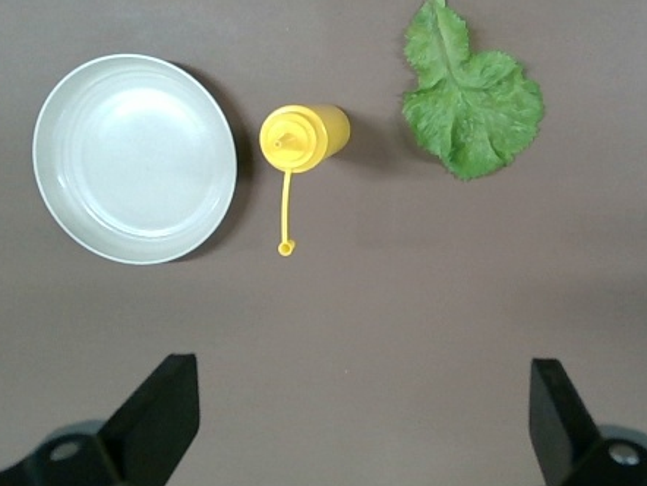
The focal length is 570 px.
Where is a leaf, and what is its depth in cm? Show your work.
Pixel: (472, 111)
Edges: (407, 43), (518, 152)
Apparent size = √((518 - 407)² + (152 - 43)²) = 156 px
Real size ≈ 14.2 cm
Distance from the camera = focal length · real size / apparent size = 570 · 14.2 / 156 = 51.9 cm
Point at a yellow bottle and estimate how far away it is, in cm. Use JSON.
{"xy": [300, 136], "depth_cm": 38.4}
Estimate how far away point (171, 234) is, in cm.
54.5
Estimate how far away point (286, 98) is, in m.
0.53
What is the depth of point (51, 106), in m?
0.53
